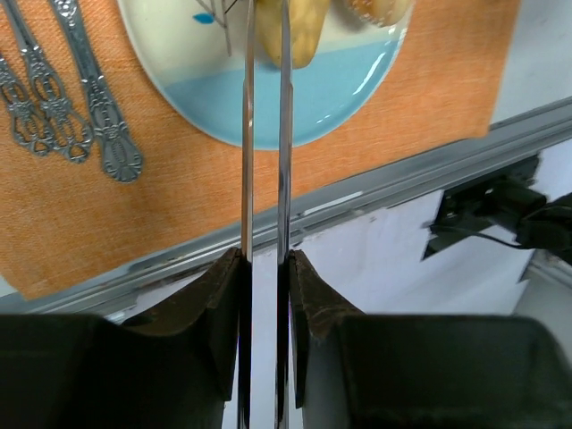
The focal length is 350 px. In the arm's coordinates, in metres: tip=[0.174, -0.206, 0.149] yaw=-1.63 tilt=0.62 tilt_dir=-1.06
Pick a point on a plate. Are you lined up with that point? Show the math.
Plate: pixel (304, 98)
Where the gripper would land if lowered straight down: (177, 157)
Offset right in the image ~ 0.099 m
Offset up in the image ~ 0.028 m
Image right, in the arm's axes = (cos(yaw), sin(yaw)) = (cos(-1.63), sin(-1.63)) = (-0.059, -0.998)
Image up, in the arm's axes = (-sin(yaw), cos(yaw)) = (0.998, -0.059)
Move = offset right * image right + offset up * image up = 0.099 * (-0.059, -0.998) + 0.028 * (0.998, -0.059) = (0.022, -0.100) m
Target = tip + move = (0.174, -0.206) + (0.022, -0.100) = (0.196, -0.306) m
Distance to move = sqrt(0.022**2 + (-0.100)**2) = 0.102 m
Lined up (within 0.02 m)? 0.102 >= 0.02, so no
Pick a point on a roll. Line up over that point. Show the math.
Roll: pixel (304, 27)
Where the gripper would land if lowered straight down: (177, 157)
Offset right in the image ~ 0.070 m
Offset up in the image ~ 0.079 m
Image right, in the arm's axes = (cos(yaw), sin(yaw)) = (cos(-1.63), sin(-1.63)) = (-0.059, -0.998)
Image up, in the arm's axes = (-sin(yaw), cos(yaw)) = (0.998, -0.059)
Move = offset right * image right + offset up * image up = 0.070 * (-0.059, -0.998) + 0.079 * (0.998, -0.059) = (0.075, -0.075) m
Target = tip + move = (0.174, -0.206) + (0.075, -0.075) = (0.249, -0.281) m
Distance to move = sqrt(0.075**2 + (-0.075)**2) = 0.106 m
Lined up before the move (within 0.02 m)? 0.106 >= 0.02, so no
